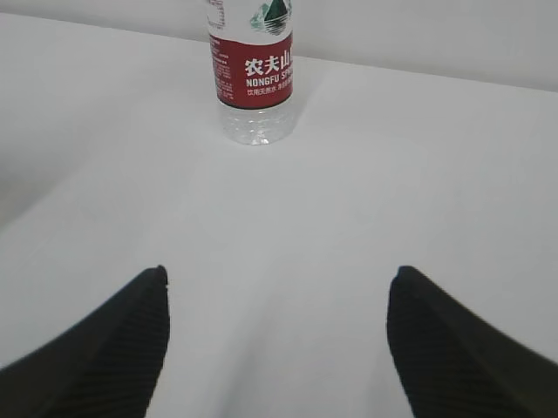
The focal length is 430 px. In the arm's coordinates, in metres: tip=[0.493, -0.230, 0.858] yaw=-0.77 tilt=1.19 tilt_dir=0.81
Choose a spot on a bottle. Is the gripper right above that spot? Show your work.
Bottle: at (250, 32)
Spot straight below the gripper: (277, 405)
Offset right in the image ≈ -0.015 m
Offset up in the image ≈ 0.217 m
Image right, in the arm's axes = (cos(yaw), sin(yaw)) = (cos(-0.77), sin(-0.77)) = (0.718, -0.696)
Image up, in the arm's axes = (-sin(yaw), cos(yaw)) = (0.696, 0.718)
Move = offset right · image right + offset up · image up = -0.015 · (0.718, -0.696) + 0.217 · (0.696, 0.718) = (0.140, 0.166) m
New position = tip + move = (0.493, -0.230) + (0.140, 0.166) = (0.633, -0.064) m
Length of the move = √(0.140² + 0.166²) = 0.217 m
Lined up (within 0.02 m)? 0.217 ≥ 0.02, so no
